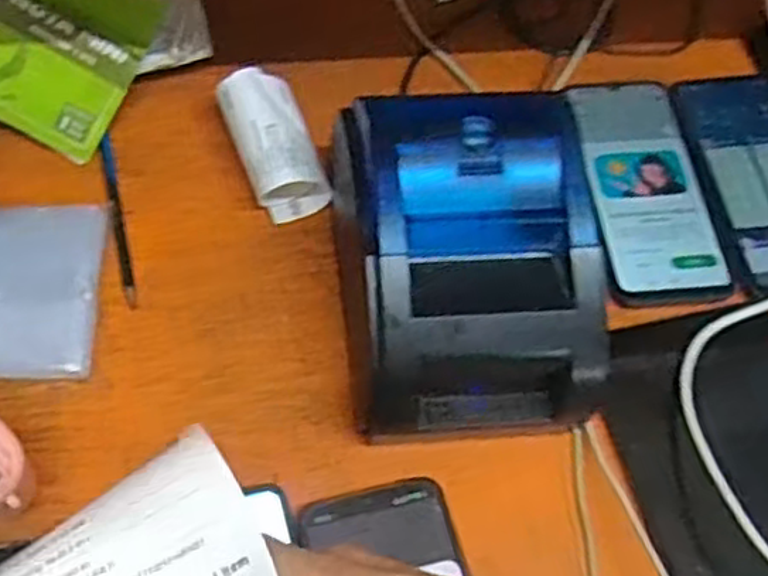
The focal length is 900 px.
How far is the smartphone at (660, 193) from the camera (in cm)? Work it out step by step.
Edge pixels: (623, 84), (677, 298)
Actual span parallel to the image plane ~ 14.0 cm
Span in pixels = sqrt((677 - 623)**2 + (298 - 84)**2) = 221 px
Depth = focal length * actual span / span in pixels = 900 * 14.0 / 221 = 57.0 cm
